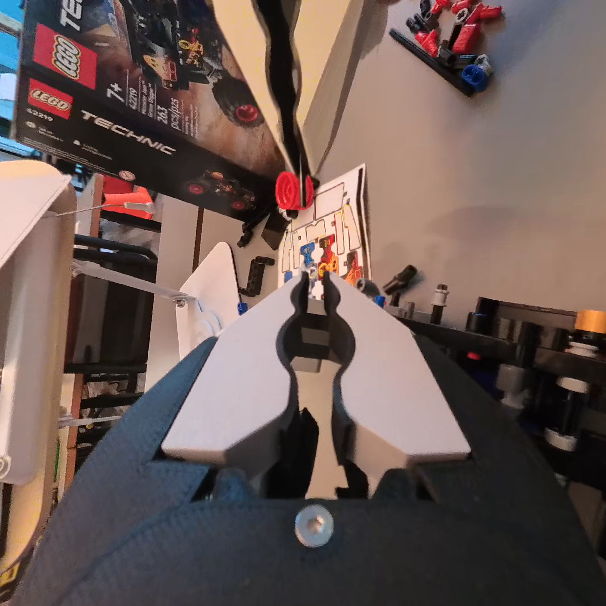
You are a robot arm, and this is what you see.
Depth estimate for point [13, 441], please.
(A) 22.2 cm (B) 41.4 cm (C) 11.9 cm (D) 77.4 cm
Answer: (A)
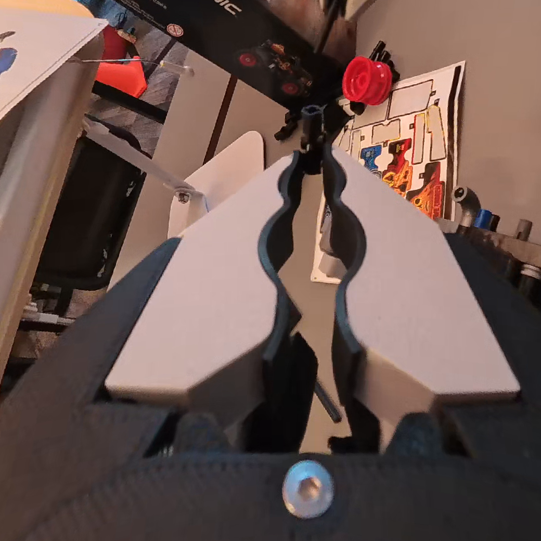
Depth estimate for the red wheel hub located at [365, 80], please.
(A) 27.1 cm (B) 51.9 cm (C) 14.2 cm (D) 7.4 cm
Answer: (A)
